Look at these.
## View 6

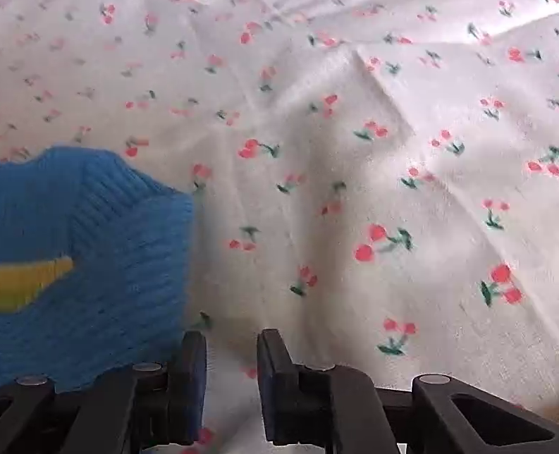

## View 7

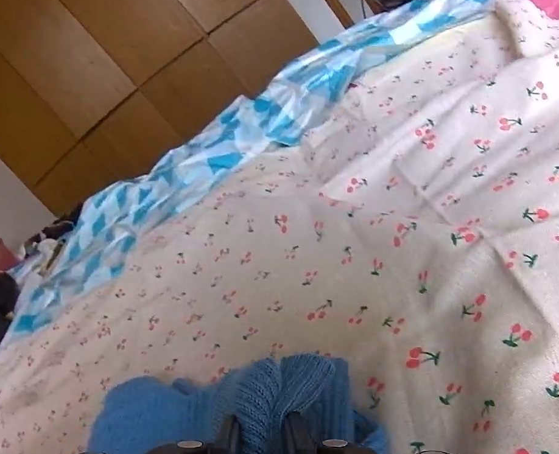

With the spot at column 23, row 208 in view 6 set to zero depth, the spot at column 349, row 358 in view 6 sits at -65 mm.
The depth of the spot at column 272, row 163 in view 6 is 227 mm.
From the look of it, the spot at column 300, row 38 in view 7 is 2125 mm from the camera.
